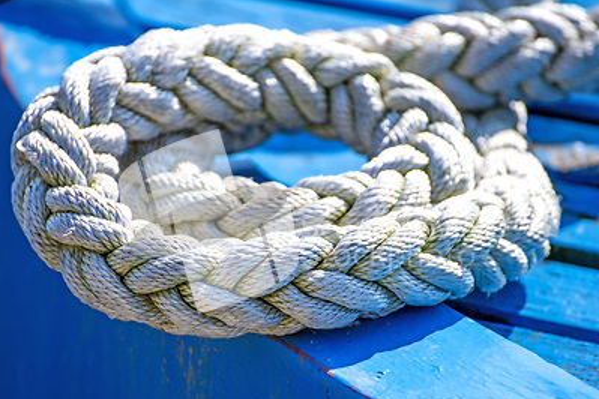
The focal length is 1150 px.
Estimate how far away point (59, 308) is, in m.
0.778
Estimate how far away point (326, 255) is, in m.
0.630
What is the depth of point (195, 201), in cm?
67.6
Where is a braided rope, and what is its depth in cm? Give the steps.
Pixel: (269, 228)
Opposite edges: (12, 165), (557, 210)
Size in the image = sqrt((557 - 12)**2 + (210 - 165)**2) = 547 px
True size ~ 32.0 cm
Depth = focal length * true size / size in the image = 1150 * 32.0 / 547 = 67.3 cm
